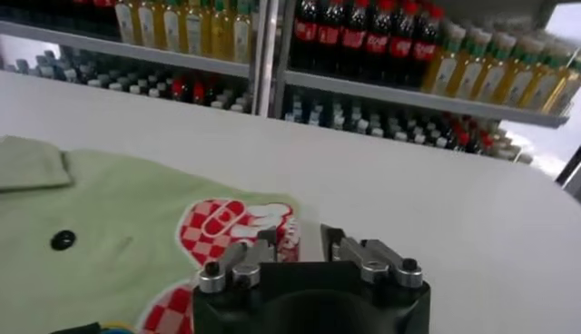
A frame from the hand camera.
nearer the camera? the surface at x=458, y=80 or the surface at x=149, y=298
the surface at x=149, y=298
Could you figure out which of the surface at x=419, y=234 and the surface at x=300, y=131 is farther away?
the surface at x=300, y=131
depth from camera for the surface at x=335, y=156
380 mm
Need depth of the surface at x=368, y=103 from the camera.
1180 mm
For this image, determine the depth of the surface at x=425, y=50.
870 mm
